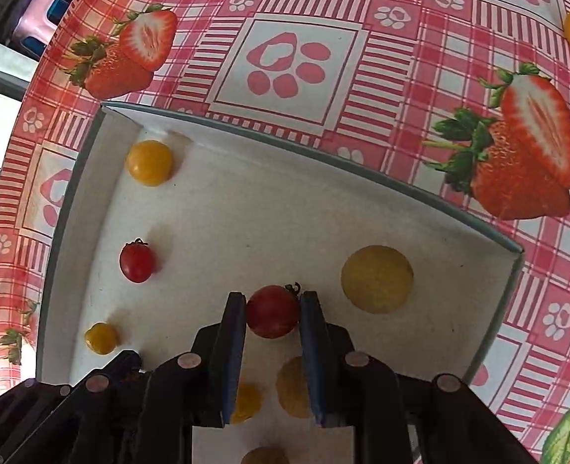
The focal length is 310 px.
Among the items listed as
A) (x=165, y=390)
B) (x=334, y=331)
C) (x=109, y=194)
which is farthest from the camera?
(x=109, y=194)

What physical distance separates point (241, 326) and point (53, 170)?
185 mm

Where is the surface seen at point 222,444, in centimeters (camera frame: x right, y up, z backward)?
(-3.3, -11.7, -13.6)

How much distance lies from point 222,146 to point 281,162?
0.03 metres

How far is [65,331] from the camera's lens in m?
0.17

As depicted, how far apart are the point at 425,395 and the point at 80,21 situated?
0.28m

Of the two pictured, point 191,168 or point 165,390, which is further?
point 191,168

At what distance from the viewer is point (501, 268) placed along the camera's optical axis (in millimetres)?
86

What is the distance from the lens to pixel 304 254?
0.433ft

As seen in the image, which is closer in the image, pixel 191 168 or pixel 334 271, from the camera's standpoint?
pixel 334 271

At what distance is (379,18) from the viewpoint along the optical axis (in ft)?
0.43

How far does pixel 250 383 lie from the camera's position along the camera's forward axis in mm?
134

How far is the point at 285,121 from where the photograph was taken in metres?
0.14

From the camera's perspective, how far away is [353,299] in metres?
0.11

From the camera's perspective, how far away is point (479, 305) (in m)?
0.11

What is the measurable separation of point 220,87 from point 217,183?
58 millimetres

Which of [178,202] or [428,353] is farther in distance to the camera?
[178,202]

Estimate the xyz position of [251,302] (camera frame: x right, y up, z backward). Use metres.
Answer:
(-0.013, -0.028, -0.121)

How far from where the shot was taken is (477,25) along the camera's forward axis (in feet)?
0.37

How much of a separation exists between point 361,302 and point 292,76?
0.375 feet

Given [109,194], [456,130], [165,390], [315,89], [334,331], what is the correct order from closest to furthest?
[165,390]
[334,331]
[456,130]
[315,89]
[109,194]

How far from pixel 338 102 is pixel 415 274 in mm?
86

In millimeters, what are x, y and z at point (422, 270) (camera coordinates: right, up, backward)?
(57, -16, -116)
